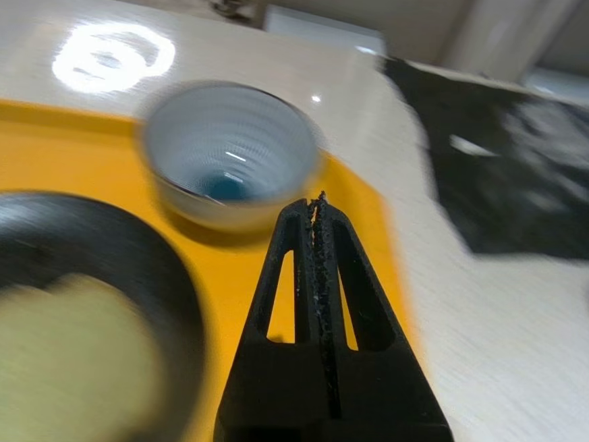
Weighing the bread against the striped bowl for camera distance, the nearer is the bread.
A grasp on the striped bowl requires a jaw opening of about 4.4 in.
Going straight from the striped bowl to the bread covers 7.5 in.
